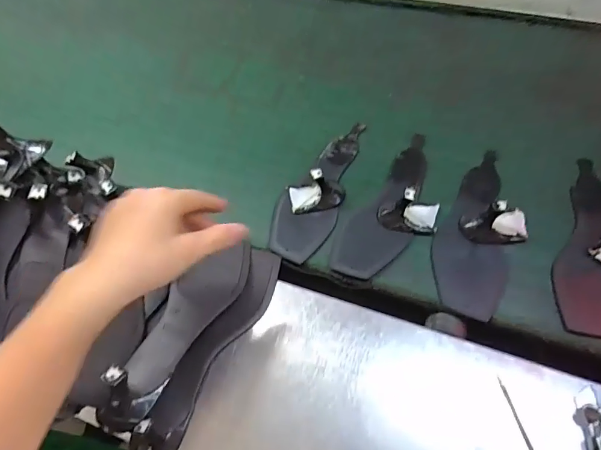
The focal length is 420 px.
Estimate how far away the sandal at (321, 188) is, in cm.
55.3
